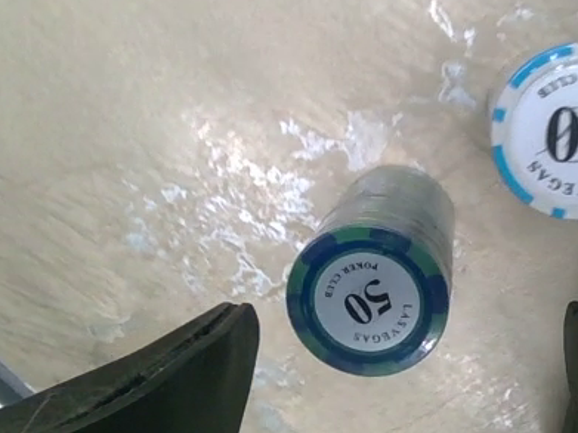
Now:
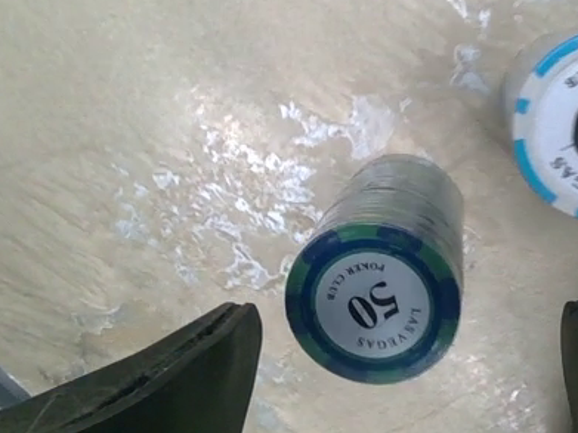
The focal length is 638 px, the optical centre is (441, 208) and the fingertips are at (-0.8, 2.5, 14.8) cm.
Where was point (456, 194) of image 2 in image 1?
[446, 201]
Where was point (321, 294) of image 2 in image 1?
[319, 293]
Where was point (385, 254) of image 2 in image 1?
[378, 254]
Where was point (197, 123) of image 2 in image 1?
[202, 140]
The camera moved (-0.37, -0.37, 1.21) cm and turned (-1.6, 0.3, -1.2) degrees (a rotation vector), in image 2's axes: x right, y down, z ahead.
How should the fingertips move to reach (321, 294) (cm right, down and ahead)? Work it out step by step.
Match in image 1: (319, 293)
Lens distortion: small
Corrected for the turn = (319, 293) rotated by (1.6, -0.3, 1.2) degrees = (314, 272)
Shift in y = 272 - 294 = -22 px
Pixels from centre = 272 - 208 = 64 px
Depth = (focal length * move down - pixels from centre * move ahead) / shift = (638 * (-0.37) - 64 * 1.21) / (-22) = (-236.06 - 77.44) / (-22) = -313.5 / (-22) = 14.2 cm
Right of the camera = (x - centre x) * depth / focal length = (321 - 441) * 14.2 / 638 = -2.7 cm
Down from the camera = (y - centre y) * depth / focal length = (294 - 208) * 14.2 / 638 = 1.9 cm
From the fingertips = (right, down, depth) - fingertips = (-2.7, 1.9, 14.2) - (-0.8, 2.5, 14.8) = (-1.9, -0.6, -0.6) cm
If I closed now, would that point be between the fingertips? yes
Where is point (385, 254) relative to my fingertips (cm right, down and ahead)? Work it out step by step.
Match in image 1: (378, 254)
Lens distortion: small
Corrected for the turn = (378, 254) rotated by (1.6, -0.3, 1.2) degrees = (374, 235)
Shift in y = 235 - 254 = -19 px
Pixels from centre = 235 - 208 = 27 px
Depth = (focal length * move down - pixels from centre * move ahead) / shift = (638 * (-0.37) - 27 * 1.21) / (-19) = (-236.06 - 32.67) / (-19) = -268.73 / (-19) = 14.1 cm
Right of the camera = (x - centre x) * depth / focal length = (385 - 441) * 14.1 / 638 = -1.2 cm
Down from the camera = (y - centre y) * depth / focal length = (254 - 208) * 14.1 / 638 = 1.0 cm
From the fingertips = (right, down, depth) - fingertips = (-1.2, 1.0, 14.1) - (-0.8, 2.5, 14.8) = (-0.4, -1.5, -0.7) cm
If I closed now, would that point be between the fingertips? maybe
